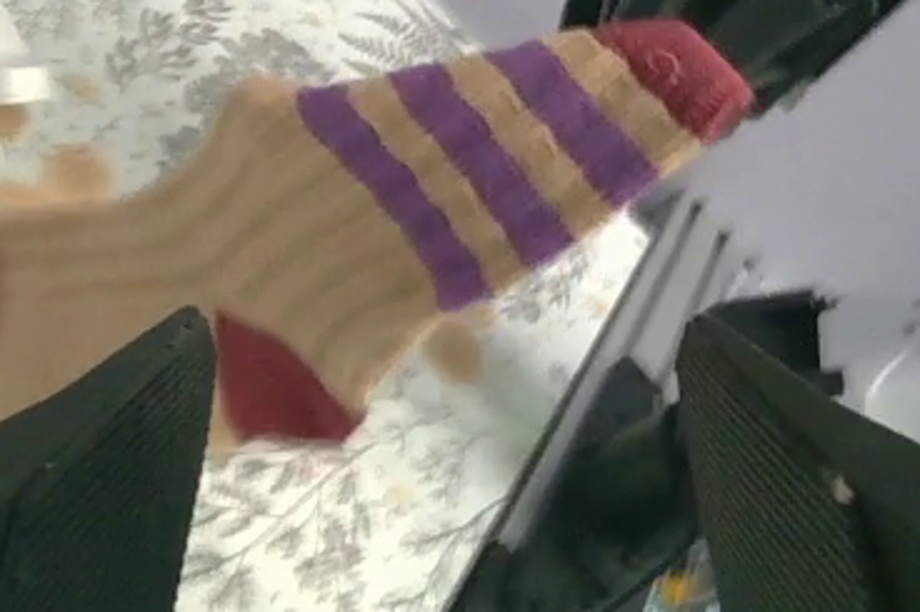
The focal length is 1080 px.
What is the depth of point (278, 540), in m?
0.425
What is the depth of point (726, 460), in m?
0.122
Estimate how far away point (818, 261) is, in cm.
80.2
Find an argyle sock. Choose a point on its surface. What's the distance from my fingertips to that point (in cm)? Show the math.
Where the fingertips would meet: at (449, 331), depth ≈ 14.9 cm
Argyle sock: at (376, 198), depth ≈ 23.1 cm
Ahead = object depth - fingertip depth = 23.1 - 14.9 = 8.2 cm
Right of the fingertips ≈ -1.7 cm
Down from the fingertips ≈ -1.8 cm
Straight-line distance = sqrt(ahead^2 + right^2 + down^2) = sqrt(8.2^2 + (-1.7)^2 + (-1.8)^2) = 8.6 cm
